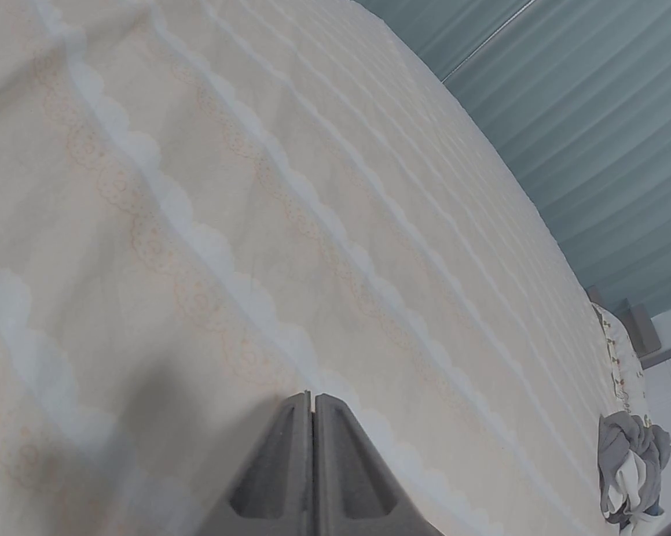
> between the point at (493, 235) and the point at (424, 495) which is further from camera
The point at (493, 235)
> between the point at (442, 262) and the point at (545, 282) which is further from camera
The point at (545, 282)
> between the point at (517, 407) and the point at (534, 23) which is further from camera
The point at (534, 23)
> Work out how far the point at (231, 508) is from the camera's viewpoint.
Roughly 5.0 centimetres
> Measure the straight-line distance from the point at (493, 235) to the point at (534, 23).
Roughly 127.5 centimetres
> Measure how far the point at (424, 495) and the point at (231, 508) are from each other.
Roughly 13.4 centimetres
